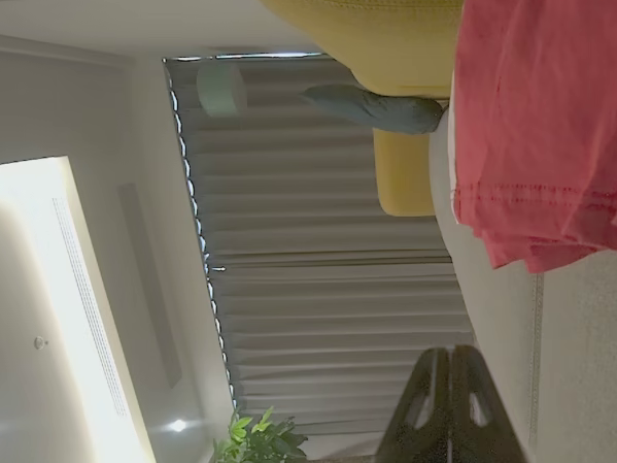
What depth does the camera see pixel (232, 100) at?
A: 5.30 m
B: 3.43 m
B: 3.43 m
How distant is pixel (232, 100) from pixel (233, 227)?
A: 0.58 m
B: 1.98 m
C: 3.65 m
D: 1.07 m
D: 1.07 m
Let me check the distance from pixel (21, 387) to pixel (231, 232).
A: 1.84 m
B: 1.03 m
A: 1.84 m
